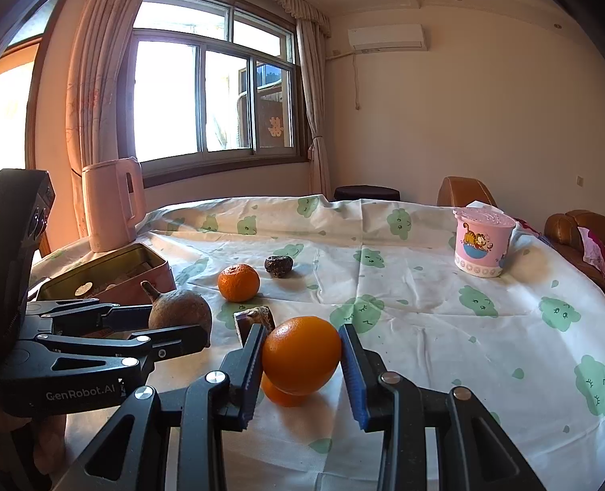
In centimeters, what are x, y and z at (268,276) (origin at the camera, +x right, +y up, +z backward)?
(-4.4, -4.0, -31.6)

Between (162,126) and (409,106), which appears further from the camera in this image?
(409,106)

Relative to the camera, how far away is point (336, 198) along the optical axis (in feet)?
7.16

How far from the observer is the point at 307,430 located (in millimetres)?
118

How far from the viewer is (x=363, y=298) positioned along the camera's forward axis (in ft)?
0.81

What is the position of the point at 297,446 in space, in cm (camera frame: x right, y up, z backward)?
(-0.3, -11.5, -10.6)

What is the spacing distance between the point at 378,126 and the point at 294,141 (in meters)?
0.87

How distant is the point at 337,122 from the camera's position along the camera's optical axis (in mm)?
2431

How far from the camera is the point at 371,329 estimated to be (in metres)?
0.21

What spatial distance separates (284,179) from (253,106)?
72.1 centimetres

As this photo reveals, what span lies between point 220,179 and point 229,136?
424 mm

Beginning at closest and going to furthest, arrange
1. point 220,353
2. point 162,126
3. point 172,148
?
point 220,353
point 162,126
point 172,148

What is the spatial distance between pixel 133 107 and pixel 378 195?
6.171 ft

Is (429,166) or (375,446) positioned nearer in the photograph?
(375,446)

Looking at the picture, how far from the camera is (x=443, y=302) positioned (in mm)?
237

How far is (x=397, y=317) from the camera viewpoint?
0.719 ft

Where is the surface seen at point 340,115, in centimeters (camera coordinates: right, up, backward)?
(40.8, 141.9, -238.9)

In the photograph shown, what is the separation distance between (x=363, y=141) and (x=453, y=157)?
3.047 ft

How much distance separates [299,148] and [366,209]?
2113mm

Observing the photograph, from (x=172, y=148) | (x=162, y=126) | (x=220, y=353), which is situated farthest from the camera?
(x=172, y=148)

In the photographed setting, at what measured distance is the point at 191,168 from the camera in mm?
1375

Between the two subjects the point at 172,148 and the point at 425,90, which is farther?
the point at 425,90

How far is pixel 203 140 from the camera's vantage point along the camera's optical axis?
1468mm
